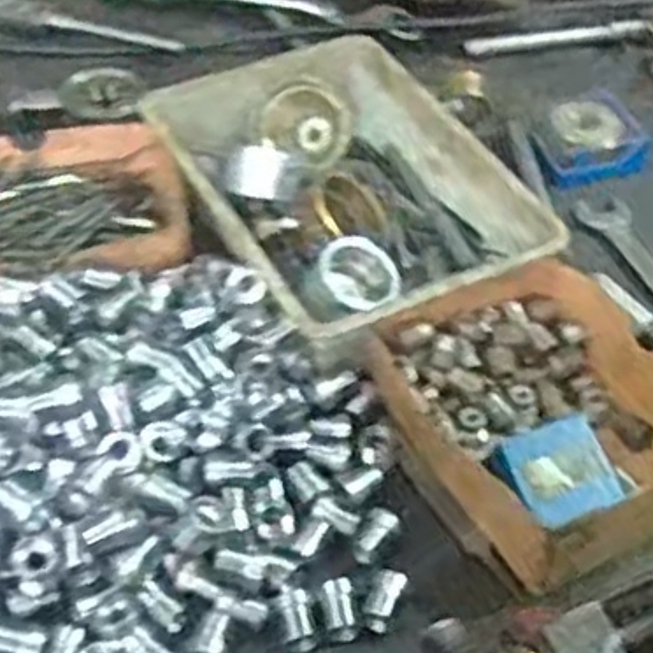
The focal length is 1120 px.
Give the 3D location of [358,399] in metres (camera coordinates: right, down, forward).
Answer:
(0.018, 0.040, 0.617)

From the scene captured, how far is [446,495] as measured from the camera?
0.59 m

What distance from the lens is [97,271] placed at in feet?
2.12

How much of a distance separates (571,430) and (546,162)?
268 millimetres

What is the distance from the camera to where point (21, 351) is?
0.61 metres

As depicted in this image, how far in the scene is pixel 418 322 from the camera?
2.036ft

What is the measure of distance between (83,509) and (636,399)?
0.30 metres

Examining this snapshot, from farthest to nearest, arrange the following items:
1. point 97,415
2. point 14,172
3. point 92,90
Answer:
point 92,90 → point 14,172 → point 97,415

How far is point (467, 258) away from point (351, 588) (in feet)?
0.76

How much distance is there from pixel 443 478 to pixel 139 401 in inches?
6.38

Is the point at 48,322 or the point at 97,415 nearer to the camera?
the point at 97,415

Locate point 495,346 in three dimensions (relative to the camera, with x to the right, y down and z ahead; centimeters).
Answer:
(9.6, 1.1, 63.0)

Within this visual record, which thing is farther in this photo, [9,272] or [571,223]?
[571,223]

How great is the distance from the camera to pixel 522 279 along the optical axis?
2.157 ft

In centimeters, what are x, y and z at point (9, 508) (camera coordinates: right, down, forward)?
(-14.6, 8.4, 52.6)

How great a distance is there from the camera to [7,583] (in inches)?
20.82

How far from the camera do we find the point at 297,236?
2.325ft

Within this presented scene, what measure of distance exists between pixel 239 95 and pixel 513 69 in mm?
243

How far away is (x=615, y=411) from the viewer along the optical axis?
2.019 ft

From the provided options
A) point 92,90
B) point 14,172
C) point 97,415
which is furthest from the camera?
point 92,90

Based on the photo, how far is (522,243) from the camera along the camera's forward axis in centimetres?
67.0

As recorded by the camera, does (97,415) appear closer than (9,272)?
Yes

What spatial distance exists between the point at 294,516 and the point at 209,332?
115mm
